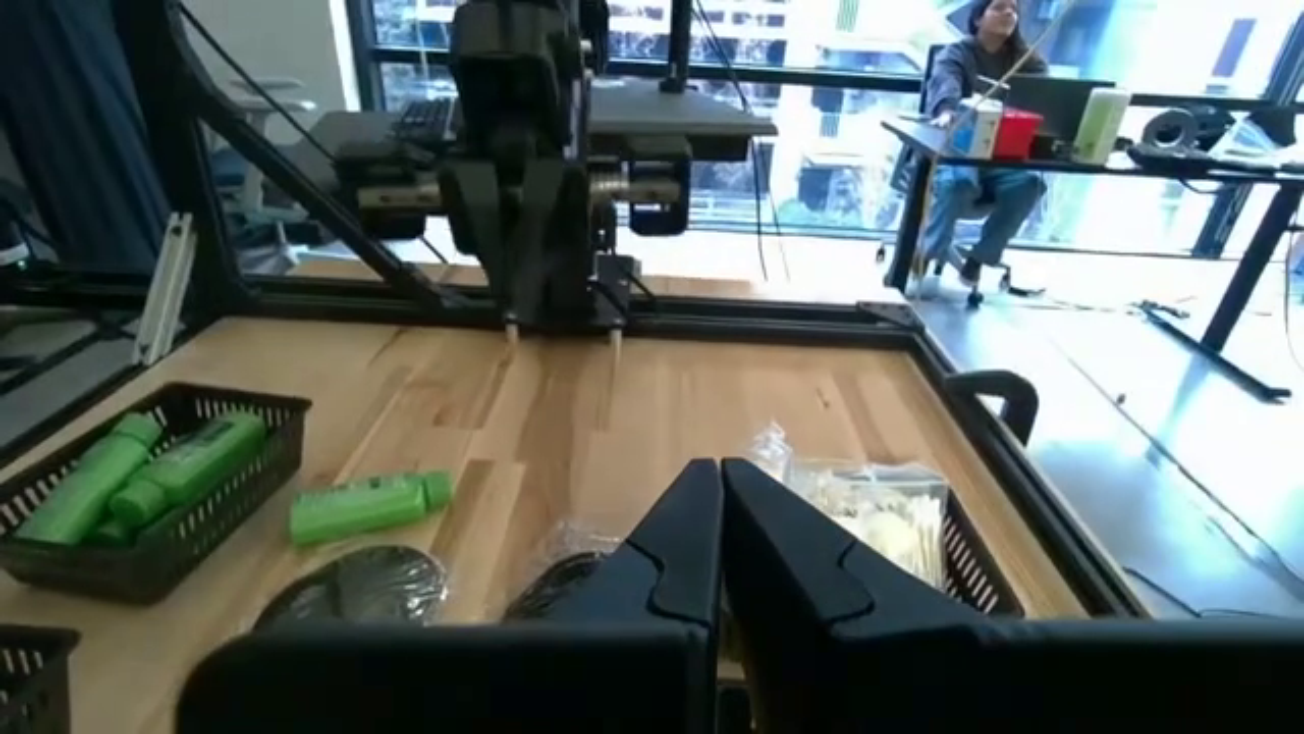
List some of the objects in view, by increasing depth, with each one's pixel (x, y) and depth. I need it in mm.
- black plastic basket: [159, 561], 355 mm
- black plastic basket: [974, 580], 364 mm
- green bottle: [78, 504], 370 mm
- clear plastic bag: [899, 510], 373 mm
- green bottle: [111, 533], 376 mm
- clear plastic bag: [371, 584], 379 mm
- green bottle: [194, 467], 401 mm
- clear plastic bag: [571, 553], 417 mm
- green bottle: [373, 504], 419 mm
- red box: [1017, 129], 2072 mm
- black laptop: [1062, 102], 2130 mm
- black keyboard: [1176, 162], 2154 mm
- black desk: [928, 141], 2270 mm
- clear plastic bag: [1247, 139], 2300 mm

